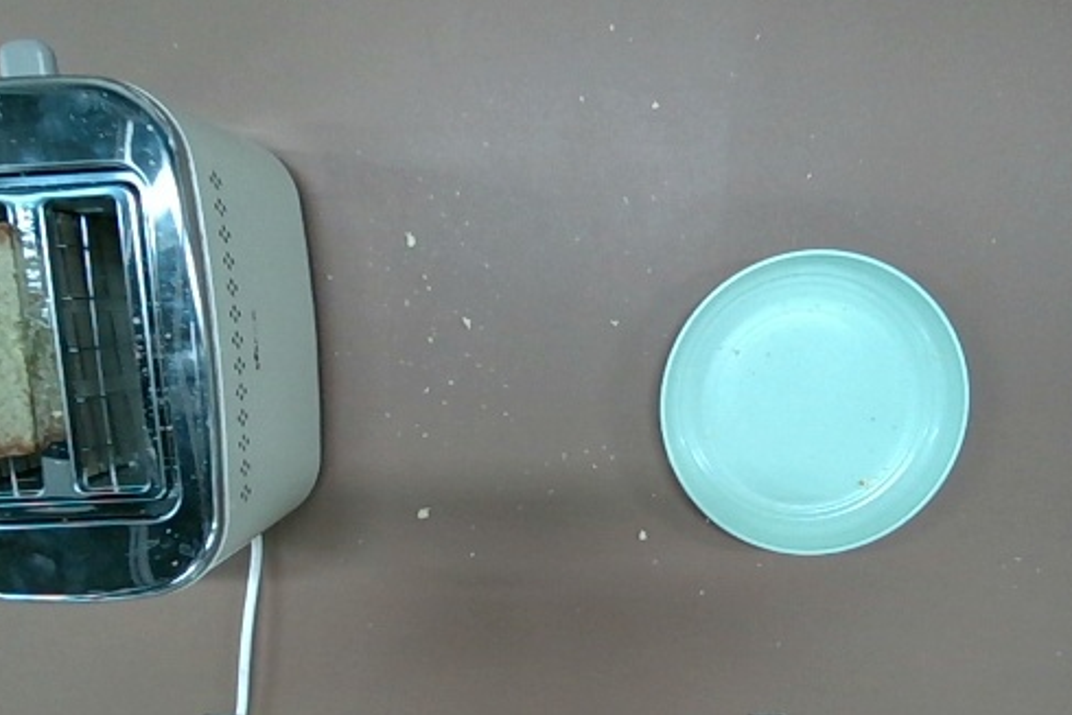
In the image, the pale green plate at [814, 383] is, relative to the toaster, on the right.
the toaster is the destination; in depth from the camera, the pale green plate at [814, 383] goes closer
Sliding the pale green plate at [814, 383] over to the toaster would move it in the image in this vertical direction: up.
